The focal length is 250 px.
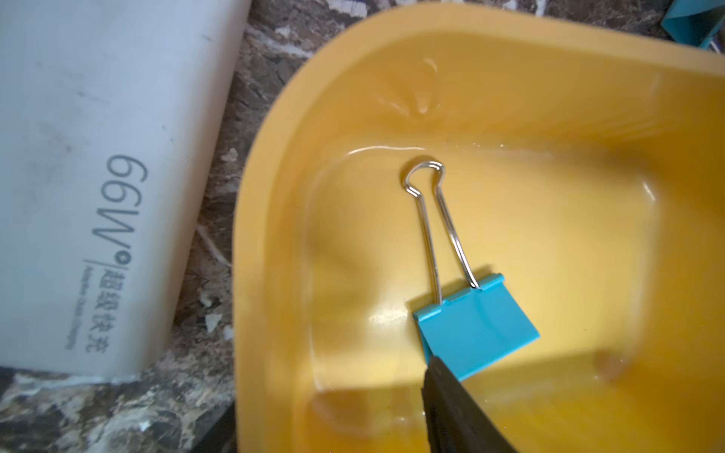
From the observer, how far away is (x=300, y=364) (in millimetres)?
116

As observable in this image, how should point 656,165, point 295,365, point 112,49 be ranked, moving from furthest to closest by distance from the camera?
point 656,165 → point 295,365 → point 112,49

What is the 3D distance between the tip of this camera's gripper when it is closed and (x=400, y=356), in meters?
0.043

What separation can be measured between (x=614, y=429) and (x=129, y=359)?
0.768 ft

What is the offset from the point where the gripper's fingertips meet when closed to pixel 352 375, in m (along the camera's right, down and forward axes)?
(-0.002, 0.019, 0.030)

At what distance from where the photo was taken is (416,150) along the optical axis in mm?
122

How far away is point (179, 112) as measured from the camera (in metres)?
0.078

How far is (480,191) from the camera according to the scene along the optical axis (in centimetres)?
13.1

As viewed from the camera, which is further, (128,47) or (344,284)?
(344,284)

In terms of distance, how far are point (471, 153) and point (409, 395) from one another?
0.395ft

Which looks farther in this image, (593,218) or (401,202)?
(593,218)

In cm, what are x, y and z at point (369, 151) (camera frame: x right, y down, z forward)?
(0.6, -3.2, 11.8)

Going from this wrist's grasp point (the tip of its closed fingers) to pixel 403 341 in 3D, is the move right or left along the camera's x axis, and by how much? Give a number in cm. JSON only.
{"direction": "right", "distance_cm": 2.4}

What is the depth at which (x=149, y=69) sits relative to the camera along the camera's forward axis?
7.5 centimetres

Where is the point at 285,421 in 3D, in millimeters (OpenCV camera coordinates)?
(-24, 62, 85)

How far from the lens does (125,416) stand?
108mm

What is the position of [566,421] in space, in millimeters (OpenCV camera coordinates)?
(119, 103, 142)

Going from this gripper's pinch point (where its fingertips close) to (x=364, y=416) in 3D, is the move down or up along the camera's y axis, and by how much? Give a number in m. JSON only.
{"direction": "down", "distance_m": 0.040}

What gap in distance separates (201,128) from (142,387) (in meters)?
0.106

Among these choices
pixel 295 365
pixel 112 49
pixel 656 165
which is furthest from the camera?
pixel 656 165

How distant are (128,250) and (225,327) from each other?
5.1 centimetres

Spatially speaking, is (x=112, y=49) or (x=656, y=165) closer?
(x=112, y=49)

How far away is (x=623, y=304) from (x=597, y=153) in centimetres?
9.3

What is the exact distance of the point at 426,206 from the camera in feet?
0.412

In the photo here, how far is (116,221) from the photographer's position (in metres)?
0.076

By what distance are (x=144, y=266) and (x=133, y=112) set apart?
0.144ft

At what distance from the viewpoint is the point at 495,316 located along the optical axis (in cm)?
13.1
